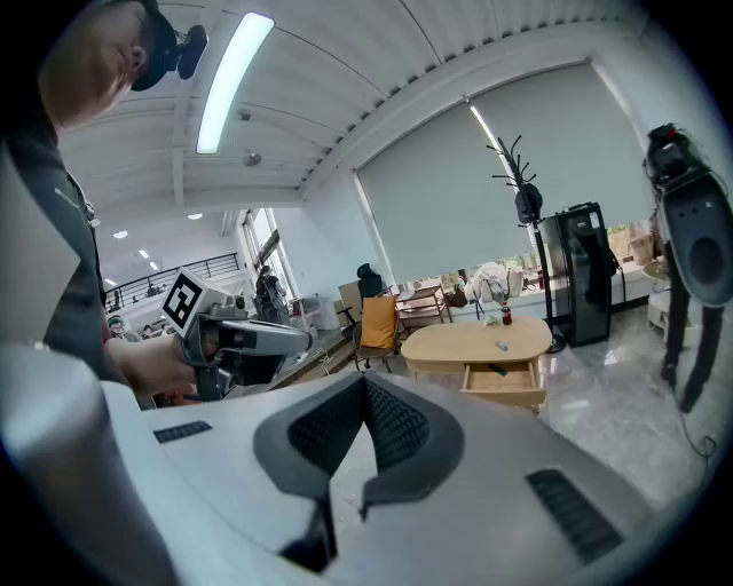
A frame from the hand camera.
(1) Please report the distance between the lens and the surface at <249, 206>. In meters, please.
Solution: 2.18 meters
(2) More than 1 meter between the camera and the surface at <418, 207>?
Solution: yes
(3) Answer this for the image: the surface at <266, 243> closer to the camera than the surface at <251, 155>?
Solution: no
(4) Straight-line distance, the surface at <266, 243> to the surface at <251, 155>? In meters, please.
Solution: 4.23 meters
